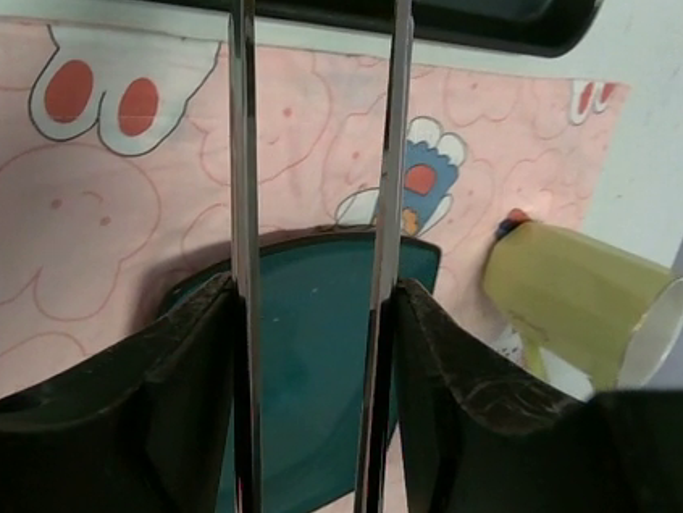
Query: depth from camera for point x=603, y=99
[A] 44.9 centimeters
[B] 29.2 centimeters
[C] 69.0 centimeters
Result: A
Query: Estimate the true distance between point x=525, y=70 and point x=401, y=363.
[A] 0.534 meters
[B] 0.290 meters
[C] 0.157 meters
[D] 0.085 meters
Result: B
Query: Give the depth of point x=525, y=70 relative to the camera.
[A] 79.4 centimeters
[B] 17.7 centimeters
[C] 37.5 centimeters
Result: C
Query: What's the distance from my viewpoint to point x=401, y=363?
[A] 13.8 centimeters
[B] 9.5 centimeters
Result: A
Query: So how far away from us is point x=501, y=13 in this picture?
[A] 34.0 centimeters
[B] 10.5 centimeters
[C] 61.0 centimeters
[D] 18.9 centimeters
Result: A
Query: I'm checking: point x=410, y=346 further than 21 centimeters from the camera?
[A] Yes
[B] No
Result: B
